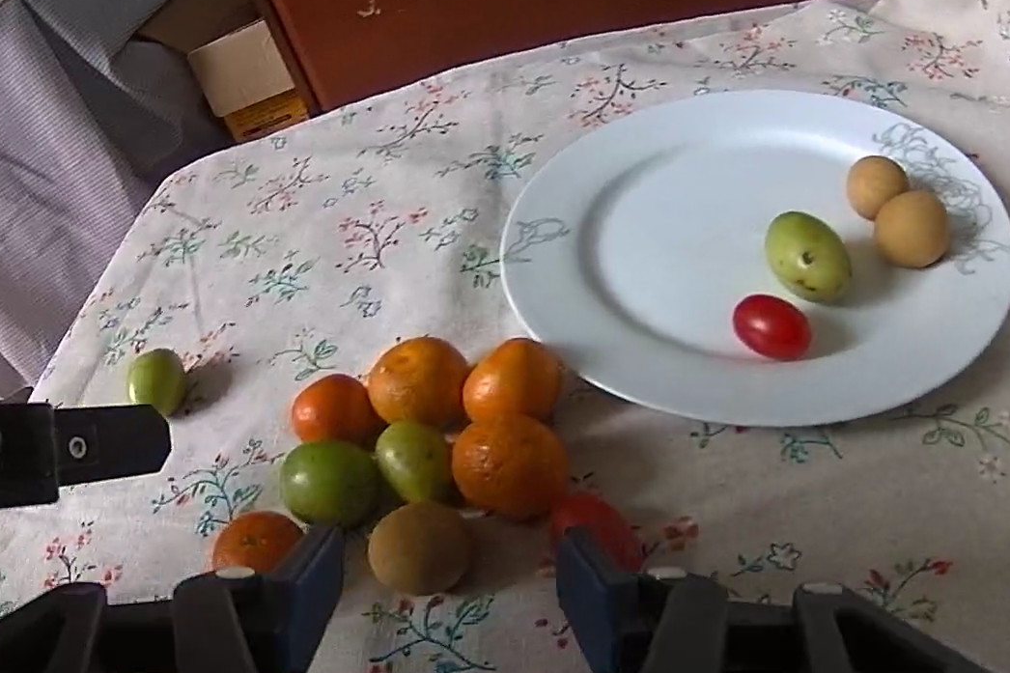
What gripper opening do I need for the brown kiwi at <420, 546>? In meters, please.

0.031 m

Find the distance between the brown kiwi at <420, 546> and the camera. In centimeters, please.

19.4 cm

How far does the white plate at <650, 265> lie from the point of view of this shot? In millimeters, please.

267 mm

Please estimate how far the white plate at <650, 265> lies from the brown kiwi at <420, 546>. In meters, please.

0.143 m

